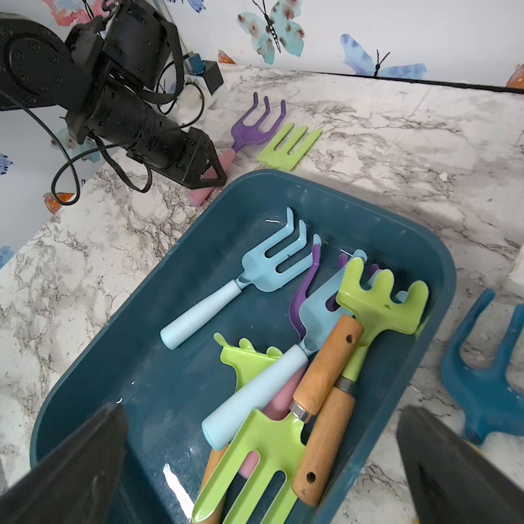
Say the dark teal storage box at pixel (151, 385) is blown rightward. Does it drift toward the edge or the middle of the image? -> the middle
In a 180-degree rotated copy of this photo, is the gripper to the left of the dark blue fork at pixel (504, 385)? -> no
